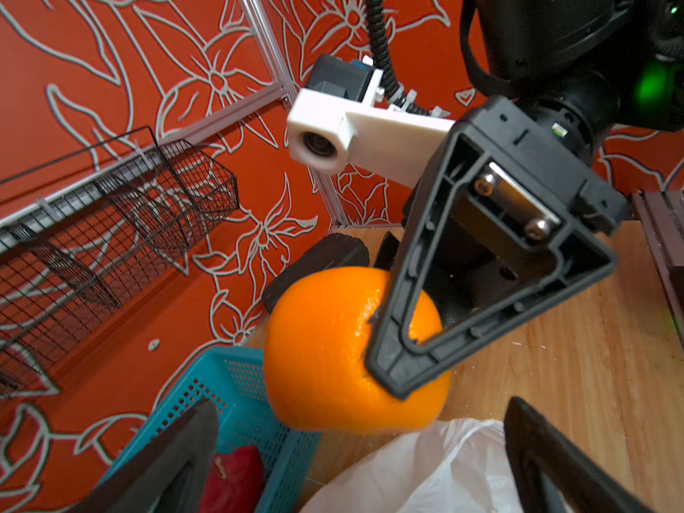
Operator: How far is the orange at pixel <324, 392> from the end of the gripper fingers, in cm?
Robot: 1.4
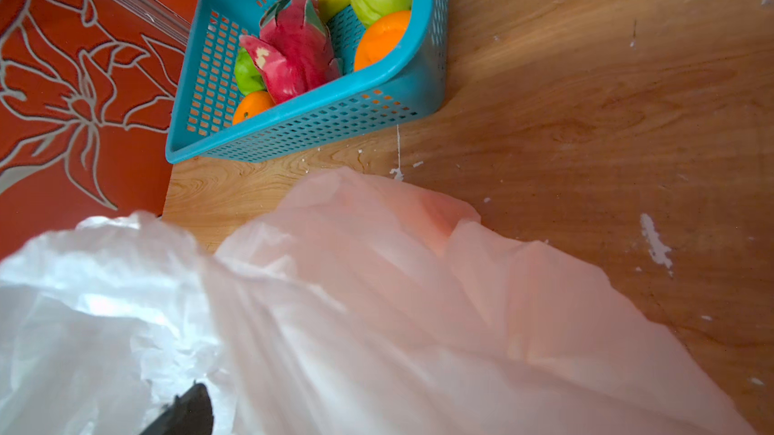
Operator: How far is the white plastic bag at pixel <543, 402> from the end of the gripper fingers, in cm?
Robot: 8.1
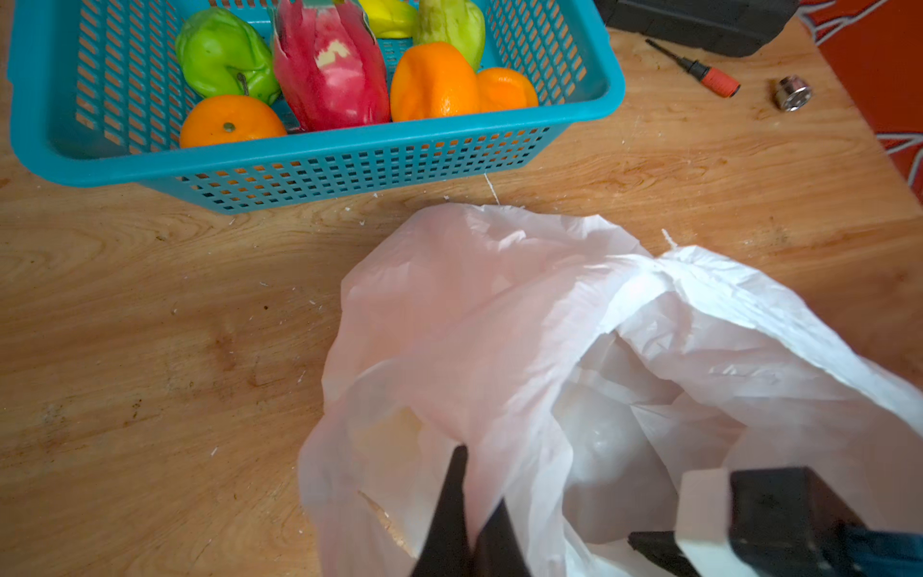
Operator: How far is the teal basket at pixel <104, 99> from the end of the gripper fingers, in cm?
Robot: 28.8
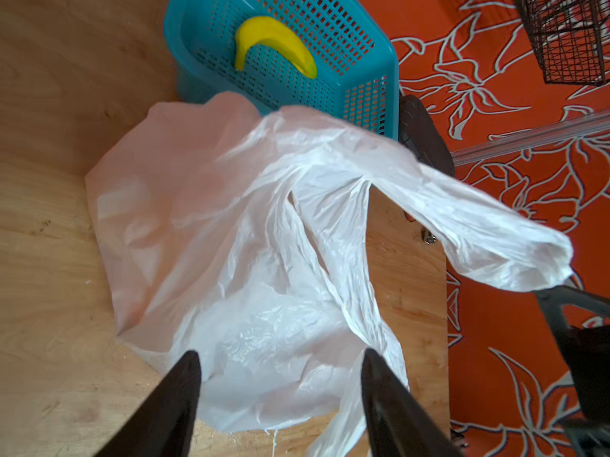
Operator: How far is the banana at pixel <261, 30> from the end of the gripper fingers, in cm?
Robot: 40.4
